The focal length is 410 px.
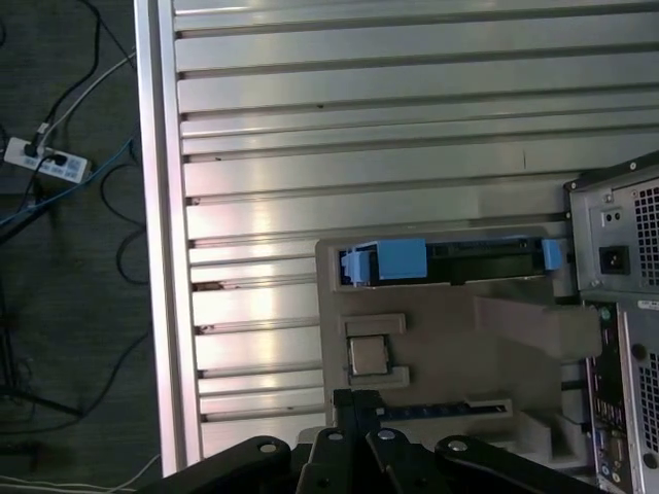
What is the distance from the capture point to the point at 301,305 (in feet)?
1.240

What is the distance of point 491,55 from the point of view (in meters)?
0.397

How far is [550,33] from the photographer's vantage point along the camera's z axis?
0.395m

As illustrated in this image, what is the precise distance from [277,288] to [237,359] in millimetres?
75

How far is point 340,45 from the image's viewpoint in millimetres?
390

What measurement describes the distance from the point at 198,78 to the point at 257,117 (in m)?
0.069

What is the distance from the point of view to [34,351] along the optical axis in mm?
1181

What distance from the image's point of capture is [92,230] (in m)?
1.206

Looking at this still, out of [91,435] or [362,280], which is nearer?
[362,280]

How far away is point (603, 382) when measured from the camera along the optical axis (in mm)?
349

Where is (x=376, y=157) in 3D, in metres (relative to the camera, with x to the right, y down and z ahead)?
(0.046, -0.089, 0.386)

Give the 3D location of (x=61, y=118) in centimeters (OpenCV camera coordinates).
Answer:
(-80.9, -40.5, 122.9)

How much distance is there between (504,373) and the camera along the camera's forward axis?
371 millimetres

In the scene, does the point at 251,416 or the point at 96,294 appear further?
the point at 96,294

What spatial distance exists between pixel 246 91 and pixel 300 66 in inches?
2.24

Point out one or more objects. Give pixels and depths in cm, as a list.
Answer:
- disk [387,259]: 22.0 cm
- small square silver chip [368,355]: 35.9 cm

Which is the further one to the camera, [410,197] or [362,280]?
[410,197]

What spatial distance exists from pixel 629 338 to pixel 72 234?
1.337 m
